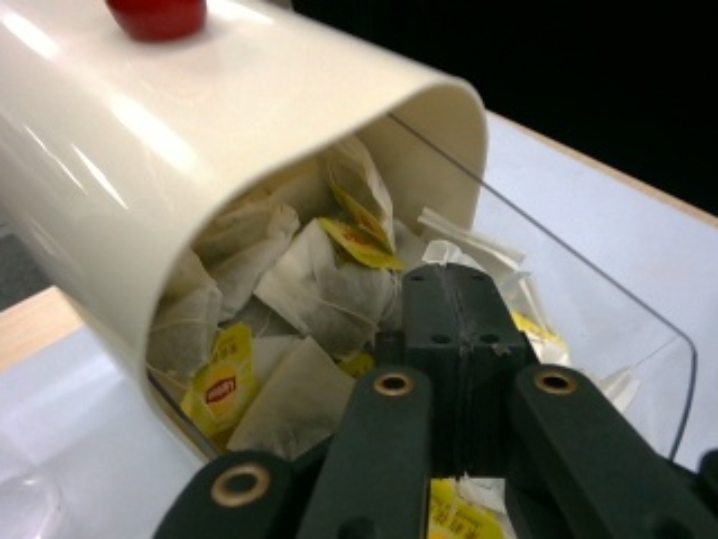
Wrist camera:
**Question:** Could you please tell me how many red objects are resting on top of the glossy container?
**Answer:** Just one.

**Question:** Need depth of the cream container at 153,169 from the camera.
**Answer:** It's 108 mm away.

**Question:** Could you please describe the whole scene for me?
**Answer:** A glossy cream container lies tilted on a pale tabletop with wood-coloured edges, and its open end is filled with tea bags, some with yellow tags. A clear panel extends from its opening, and a red object sits on top of it. The dark jaws of a gripper reach in from the bottom of the view, and the background at the upper right is black.

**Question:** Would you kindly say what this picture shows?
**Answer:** A dark robotic gripper is positioned in front of a tilted cream container full of tea bags with yellow tags.

